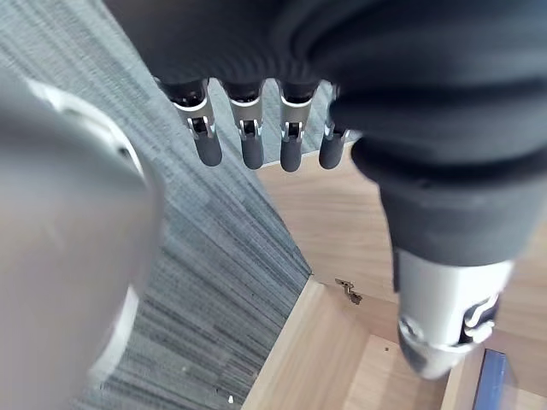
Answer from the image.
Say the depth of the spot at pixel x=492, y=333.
50.1 centimetres or so.
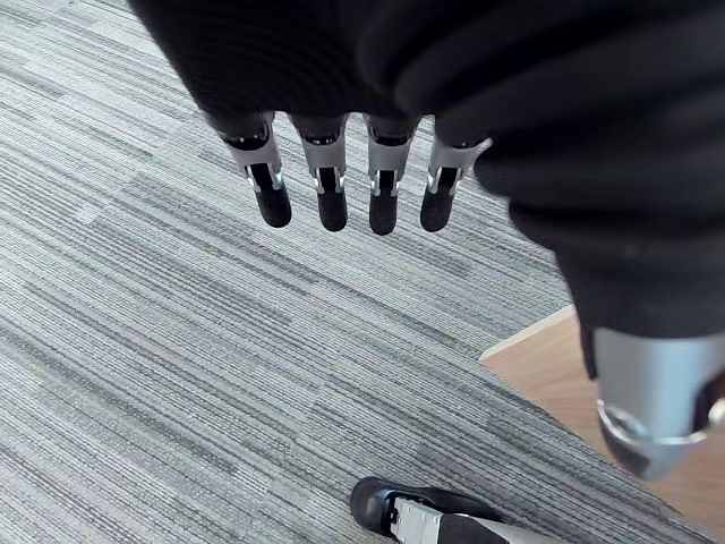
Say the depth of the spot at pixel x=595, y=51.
3.6 centimetres or so.
